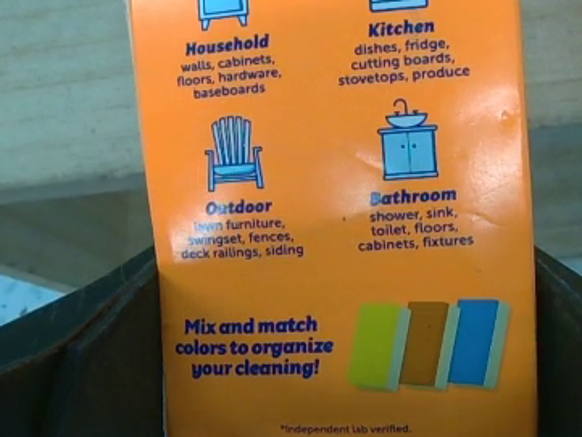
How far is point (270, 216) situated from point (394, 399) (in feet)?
0.12

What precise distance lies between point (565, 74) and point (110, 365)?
5.80 inches

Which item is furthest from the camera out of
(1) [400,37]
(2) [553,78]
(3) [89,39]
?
(3) [89,39]

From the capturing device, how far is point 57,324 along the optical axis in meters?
0.10

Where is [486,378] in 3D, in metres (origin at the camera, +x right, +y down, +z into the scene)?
(0.033, 0.027, 0.106)

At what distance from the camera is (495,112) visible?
10.0cm

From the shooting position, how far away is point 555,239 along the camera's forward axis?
37.4cm

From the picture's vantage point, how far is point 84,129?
204mm

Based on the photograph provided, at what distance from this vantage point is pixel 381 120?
0.341ft

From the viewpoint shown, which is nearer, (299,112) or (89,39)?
(299,112)

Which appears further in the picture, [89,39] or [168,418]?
[89,39]

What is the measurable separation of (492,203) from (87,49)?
158 mm

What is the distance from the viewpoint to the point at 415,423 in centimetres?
10.9

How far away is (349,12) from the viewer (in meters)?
0.10

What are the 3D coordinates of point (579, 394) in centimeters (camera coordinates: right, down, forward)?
(4.3, 2.6, 9.3)

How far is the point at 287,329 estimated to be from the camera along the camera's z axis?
0.366ft

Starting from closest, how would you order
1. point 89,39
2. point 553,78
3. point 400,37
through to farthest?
point 400,37, point 553,78, point 89,39

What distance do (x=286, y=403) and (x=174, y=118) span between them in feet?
0.17

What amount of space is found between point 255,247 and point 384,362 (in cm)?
2.9

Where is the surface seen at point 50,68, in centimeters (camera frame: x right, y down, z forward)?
(-7.9, -5.0, 21.3)

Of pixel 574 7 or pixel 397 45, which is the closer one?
pixel 397 45

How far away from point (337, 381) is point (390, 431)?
0.041 feet

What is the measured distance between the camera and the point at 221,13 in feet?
0.35
